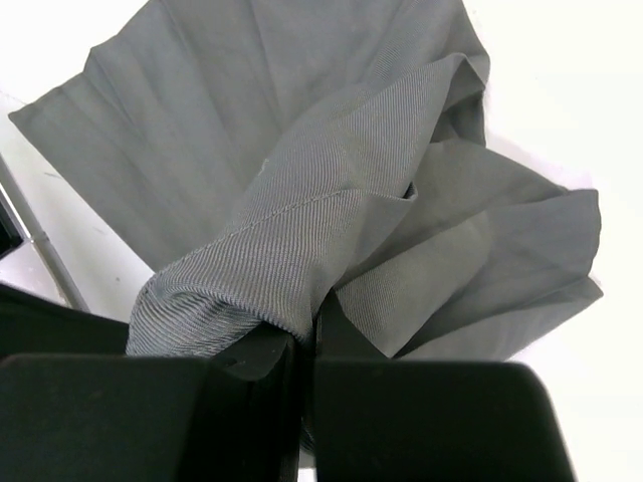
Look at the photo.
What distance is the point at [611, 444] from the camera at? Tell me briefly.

Depth: 31.7 cm.

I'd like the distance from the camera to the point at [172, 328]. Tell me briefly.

9.8 cm or so.

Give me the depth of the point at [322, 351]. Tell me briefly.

8.1 cm from the camera.

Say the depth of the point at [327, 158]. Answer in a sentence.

Its depth is about 15.0 cm.

